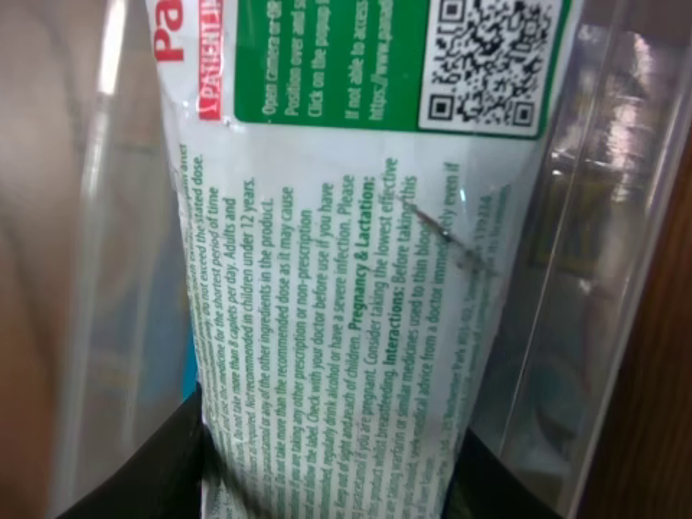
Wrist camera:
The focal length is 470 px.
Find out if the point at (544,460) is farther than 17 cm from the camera yes
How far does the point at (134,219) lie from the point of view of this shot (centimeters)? around 20 cm
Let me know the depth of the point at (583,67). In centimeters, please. around 20 cm
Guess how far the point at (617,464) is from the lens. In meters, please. around 0.23 m
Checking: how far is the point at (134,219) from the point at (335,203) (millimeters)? around 171 mm
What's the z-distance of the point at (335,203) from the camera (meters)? around 0.06 m
